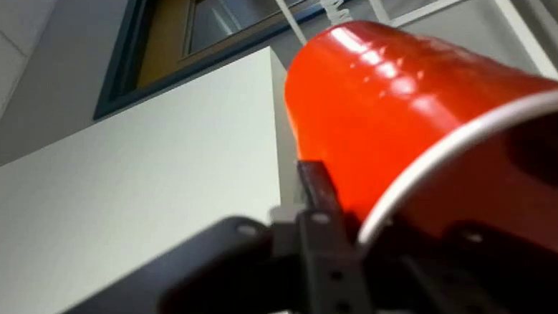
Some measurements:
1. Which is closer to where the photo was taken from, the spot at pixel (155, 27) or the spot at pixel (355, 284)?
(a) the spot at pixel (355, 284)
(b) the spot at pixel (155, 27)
a
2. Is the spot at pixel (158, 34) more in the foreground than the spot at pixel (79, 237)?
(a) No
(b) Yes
a
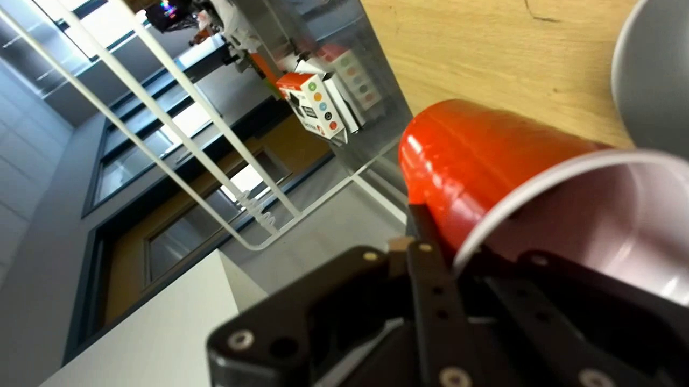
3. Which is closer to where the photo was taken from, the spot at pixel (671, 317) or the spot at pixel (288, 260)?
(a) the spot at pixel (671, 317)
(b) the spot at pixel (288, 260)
a
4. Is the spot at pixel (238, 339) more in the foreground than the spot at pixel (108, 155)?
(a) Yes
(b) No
a
